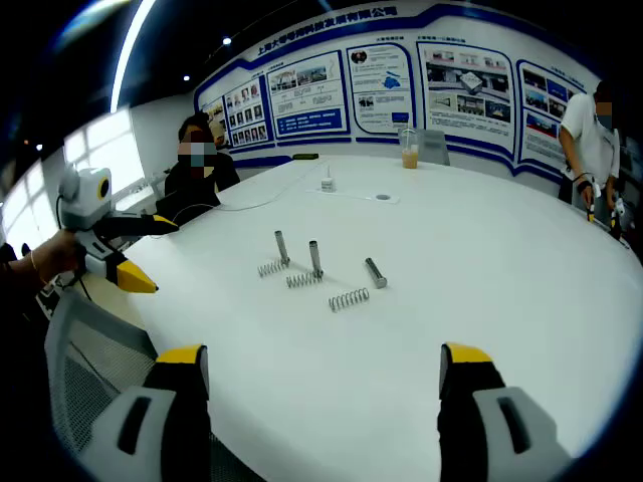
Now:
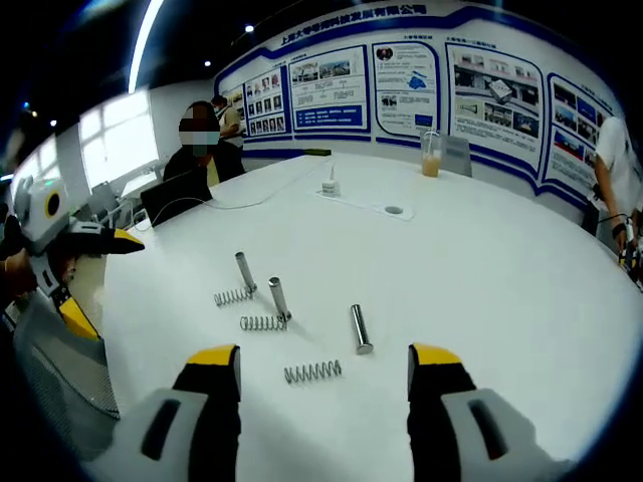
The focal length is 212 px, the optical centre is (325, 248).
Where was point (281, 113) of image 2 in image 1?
[263, 122]
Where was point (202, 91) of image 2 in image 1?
[183, 106]
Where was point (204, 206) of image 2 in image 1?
[215, 210]
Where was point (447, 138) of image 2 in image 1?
[423, 132]
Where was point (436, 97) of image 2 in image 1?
[410, 95]
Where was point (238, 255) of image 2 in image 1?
[277, 233]
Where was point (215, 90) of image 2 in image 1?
[195, 104]
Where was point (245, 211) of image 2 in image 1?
[258, 210]
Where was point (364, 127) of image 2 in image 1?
[344, 128]
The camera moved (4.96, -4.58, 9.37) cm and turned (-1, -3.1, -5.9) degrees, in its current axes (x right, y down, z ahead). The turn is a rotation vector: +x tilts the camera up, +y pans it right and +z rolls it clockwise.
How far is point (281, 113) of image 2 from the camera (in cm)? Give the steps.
In image 1: (263, 122)
Lens distortion: too large to triangulate
Depth by eye ~ 262.7 cm
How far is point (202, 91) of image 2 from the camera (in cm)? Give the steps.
In image 1: (183, 106)
Lens distortion: too large to triangulate
Depth by eye ~ 312.4 cm
